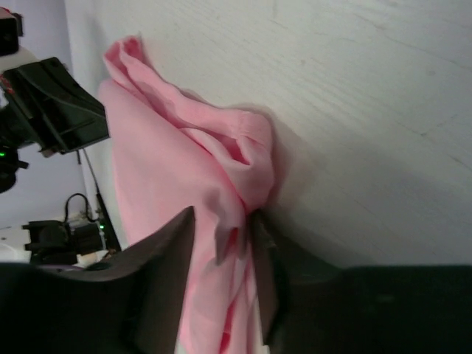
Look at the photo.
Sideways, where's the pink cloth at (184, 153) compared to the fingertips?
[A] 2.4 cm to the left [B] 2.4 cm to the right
[A] 2.4 cm to the left
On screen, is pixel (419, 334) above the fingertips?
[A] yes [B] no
[B] no
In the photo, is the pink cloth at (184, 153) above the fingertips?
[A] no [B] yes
[B] yes
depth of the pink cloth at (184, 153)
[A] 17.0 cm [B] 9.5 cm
[A] 17.0 cm
